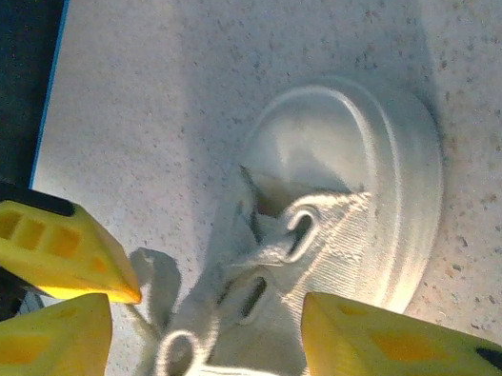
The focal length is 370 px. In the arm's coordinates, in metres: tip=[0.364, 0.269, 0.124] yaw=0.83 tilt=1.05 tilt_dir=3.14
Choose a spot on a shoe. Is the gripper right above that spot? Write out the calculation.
Shoe: at (329, 209)
Where the gripper would land: (345, 295)
Error right in the picture ~ 0.000 m
Error up in the picture ~ 0.031 m
Picture right, in the arm's axes = (cos(yaw), sin(yaw)) = (cos(0.83), sin(0.83)) = (0.675, 0.738)
Picture up, in the arm's axes = (-sin(yaw), cos(yaw)) = (-0.738, 0.675)
Move = error right * picture right + error up * picture up = 0.000 * (0.675, 0.738) + 0.031 * (-0.738, 0.675) = (-0.023, 0.021) m
Goal = tip + move = (0.364, 0.269) + (-0.023, 0.021) = (0.341, 0.290) m
Length of the move = sqrt((-0.023)**2 + 0.021**2) = 0.031 m
Lined up (within 0.02 m)? 0.031 >= 0.02, so no
